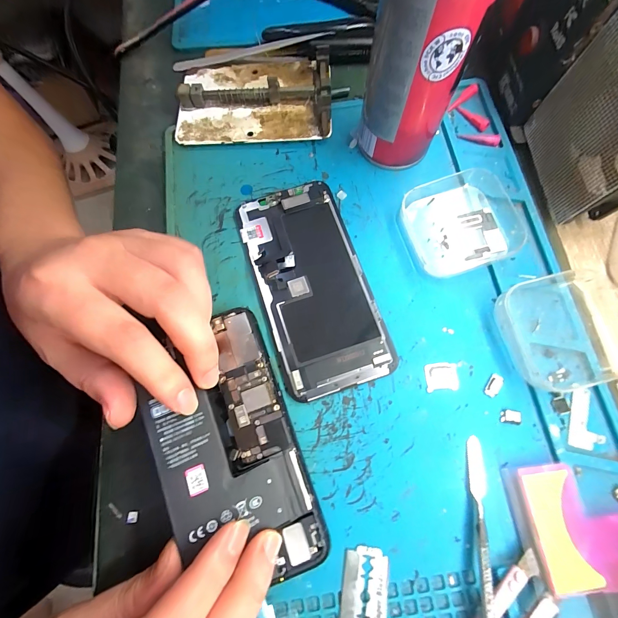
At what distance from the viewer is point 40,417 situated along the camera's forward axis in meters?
0.19

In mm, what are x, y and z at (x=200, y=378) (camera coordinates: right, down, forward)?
(-55, 35, 156)

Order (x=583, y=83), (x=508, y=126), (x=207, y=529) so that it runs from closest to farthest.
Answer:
(x=207, y=529) < (x=583, y=83) < (x=508, y=126)

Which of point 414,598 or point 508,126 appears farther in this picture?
point 508,126

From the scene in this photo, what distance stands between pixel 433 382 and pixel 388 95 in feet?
0.55

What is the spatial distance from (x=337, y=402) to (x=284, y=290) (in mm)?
77

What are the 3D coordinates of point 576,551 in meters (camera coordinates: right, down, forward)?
(0.130, 0.118, 0.148)

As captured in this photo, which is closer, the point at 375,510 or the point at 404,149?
the point at 375,510

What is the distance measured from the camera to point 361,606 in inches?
5.99

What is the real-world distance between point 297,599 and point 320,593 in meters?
0.01

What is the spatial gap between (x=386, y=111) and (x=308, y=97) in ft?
0.27

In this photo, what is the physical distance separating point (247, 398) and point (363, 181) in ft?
0.55

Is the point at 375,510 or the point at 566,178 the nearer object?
the point at 375,510

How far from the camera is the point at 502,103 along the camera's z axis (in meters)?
0.22

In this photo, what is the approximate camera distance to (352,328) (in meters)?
0.19

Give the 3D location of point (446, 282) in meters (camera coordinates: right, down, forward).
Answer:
(0.088, -0.017, 0.195)

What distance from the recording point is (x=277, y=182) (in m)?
0.22

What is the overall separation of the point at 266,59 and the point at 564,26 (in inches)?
7.71

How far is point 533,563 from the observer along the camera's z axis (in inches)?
5.83

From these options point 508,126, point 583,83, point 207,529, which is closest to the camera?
point 207,529

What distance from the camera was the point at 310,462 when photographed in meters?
0.17

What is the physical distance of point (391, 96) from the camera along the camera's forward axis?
0.561 feet

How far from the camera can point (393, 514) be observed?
16.3 centimetres
